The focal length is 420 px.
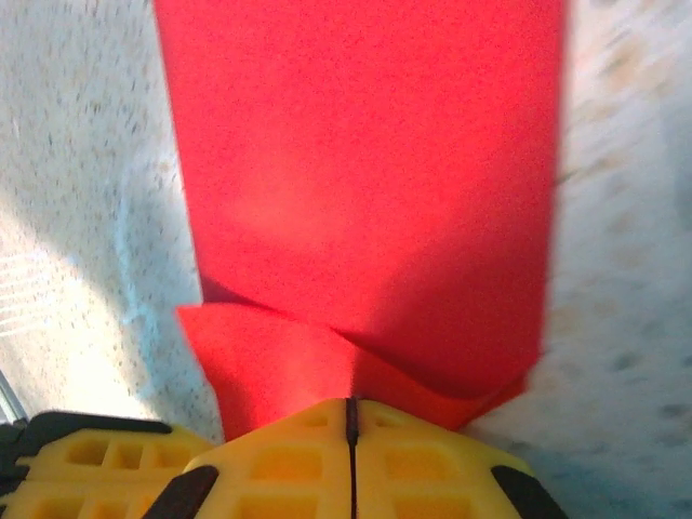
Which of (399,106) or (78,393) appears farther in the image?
(78,393)

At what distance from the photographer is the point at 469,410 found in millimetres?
74

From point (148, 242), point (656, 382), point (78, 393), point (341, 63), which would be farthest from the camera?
point (78, 393)

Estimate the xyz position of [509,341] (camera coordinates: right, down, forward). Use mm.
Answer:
(26, 12, 67)

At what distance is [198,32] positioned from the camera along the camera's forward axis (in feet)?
0.340

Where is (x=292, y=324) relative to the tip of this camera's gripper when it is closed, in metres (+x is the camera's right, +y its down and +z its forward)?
(-0.015, -0.020, 0.009)

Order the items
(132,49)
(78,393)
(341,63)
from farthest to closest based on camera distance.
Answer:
1. (78,393)
2. (132,49)
3. (341,63)

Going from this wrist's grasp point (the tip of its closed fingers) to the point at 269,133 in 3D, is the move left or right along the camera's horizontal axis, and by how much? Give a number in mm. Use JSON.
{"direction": "left", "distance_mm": 19}

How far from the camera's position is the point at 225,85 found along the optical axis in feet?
0.332

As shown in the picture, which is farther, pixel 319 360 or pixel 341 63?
pixel 319 360

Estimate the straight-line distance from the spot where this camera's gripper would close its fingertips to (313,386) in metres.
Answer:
0.014

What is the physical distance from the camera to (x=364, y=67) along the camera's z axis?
0.245 ft

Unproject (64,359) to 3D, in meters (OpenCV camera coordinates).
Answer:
(-0.186, 0.063, 0.275)

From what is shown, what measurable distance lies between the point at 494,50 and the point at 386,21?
0.020m

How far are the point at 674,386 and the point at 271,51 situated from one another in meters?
0.091

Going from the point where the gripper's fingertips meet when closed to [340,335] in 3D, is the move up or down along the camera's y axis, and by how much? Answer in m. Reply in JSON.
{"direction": "up", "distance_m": 0.019}

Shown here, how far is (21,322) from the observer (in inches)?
13.79

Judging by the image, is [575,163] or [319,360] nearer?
[575,163]

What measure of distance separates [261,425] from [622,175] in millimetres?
109

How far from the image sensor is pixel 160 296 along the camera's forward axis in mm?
152

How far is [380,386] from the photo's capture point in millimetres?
87

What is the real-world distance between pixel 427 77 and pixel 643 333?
0.159ft

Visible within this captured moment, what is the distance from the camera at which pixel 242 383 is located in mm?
123

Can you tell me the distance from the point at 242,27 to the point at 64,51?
117mm

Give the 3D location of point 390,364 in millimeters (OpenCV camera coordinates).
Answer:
(9, 20, 84)

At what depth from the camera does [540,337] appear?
0.064m

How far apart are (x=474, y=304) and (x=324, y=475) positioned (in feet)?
0.116
